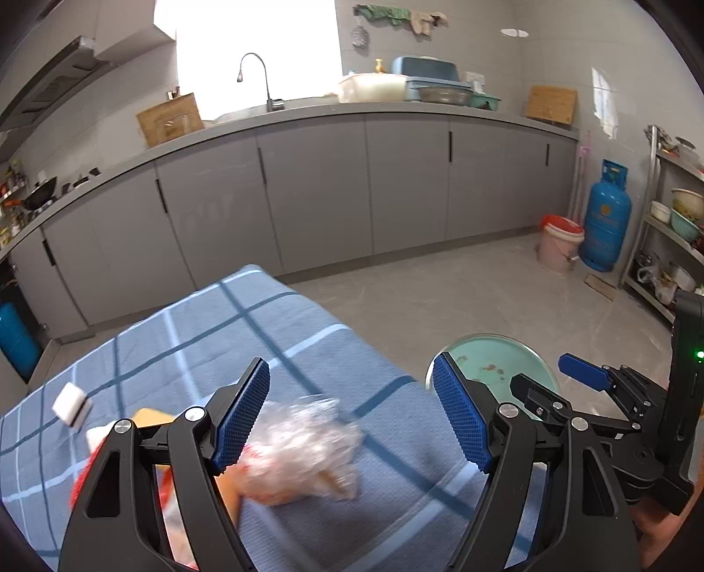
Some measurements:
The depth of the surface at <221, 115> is 46 inches.
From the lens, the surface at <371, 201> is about 45 inches away.
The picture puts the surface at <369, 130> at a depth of 37 inches.
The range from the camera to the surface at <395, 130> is 38 inches.
